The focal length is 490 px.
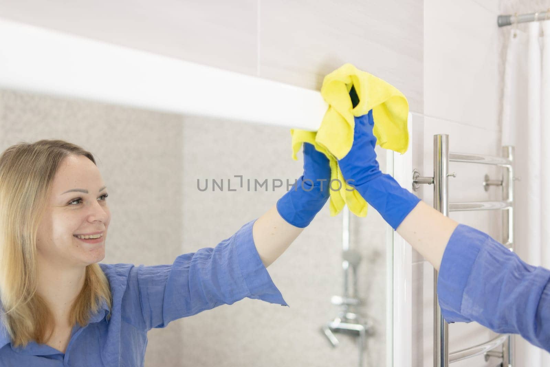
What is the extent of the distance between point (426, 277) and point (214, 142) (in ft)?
2.66

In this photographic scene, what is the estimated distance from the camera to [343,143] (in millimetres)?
832

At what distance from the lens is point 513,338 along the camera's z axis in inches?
63.8

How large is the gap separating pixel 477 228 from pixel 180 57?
1192mm

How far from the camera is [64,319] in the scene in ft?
2.55

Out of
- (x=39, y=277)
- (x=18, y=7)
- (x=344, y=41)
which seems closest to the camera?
(x=18, y=7)

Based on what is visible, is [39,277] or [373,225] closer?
[39,277]

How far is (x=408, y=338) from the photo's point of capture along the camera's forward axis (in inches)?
46.9

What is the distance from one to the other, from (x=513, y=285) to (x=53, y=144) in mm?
654

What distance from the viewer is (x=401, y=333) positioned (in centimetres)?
117

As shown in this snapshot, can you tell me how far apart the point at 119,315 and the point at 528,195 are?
4.49ft

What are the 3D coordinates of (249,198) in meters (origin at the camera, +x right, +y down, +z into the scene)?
(-0.04, 0.03, 0.88)

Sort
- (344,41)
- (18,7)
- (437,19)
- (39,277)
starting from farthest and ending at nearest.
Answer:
(437,19) > (344,41) > (39,277) > (18,7)

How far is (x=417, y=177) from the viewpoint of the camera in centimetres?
124

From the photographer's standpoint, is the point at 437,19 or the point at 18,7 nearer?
the point at 18,7

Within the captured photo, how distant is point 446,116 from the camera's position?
1389 mm

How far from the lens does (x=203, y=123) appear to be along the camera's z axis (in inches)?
29.0

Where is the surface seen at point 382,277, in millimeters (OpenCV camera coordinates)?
(247, 216, 1141)

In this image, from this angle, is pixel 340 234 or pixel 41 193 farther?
pixel 340 234

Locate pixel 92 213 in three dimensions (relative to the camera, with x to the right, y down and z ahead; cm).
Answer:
(-25, 4, 67)

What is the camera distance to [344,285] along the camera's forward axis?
1.03 m

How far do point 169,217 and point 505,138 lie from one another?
52.8 inches

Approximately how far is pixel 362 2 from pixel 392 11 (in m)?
0.12
